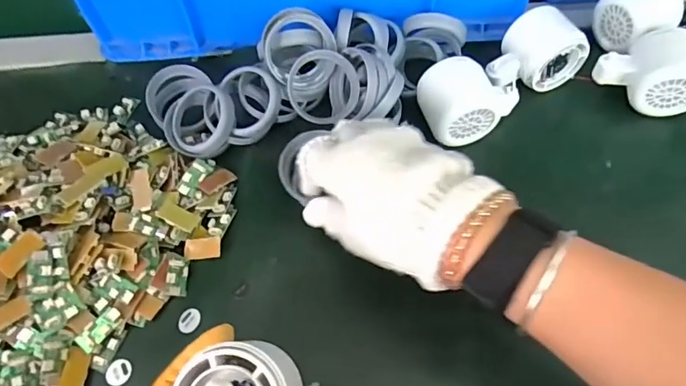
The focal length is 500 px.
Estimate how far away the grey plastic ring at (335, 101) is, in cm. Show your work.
Endpoints: (323, 49), (323, 125)
True size ≈ 6.3 cm
Size in pixels = 125 - 49 = 76 px
Distance = focal length × true size / size in pixels = 500 × 6.3 / 76 = 41.4 cm
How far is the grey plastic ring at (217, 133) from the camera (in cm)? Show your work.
Endpoints: (201, 84), (201, 158)
True size ≈ 6.2 cm
Size in pixels = 158 - 84 = 74 px
Distance = focal length × true size / size in pixels = 500 × 6.2 / 74 = 41.9 cm
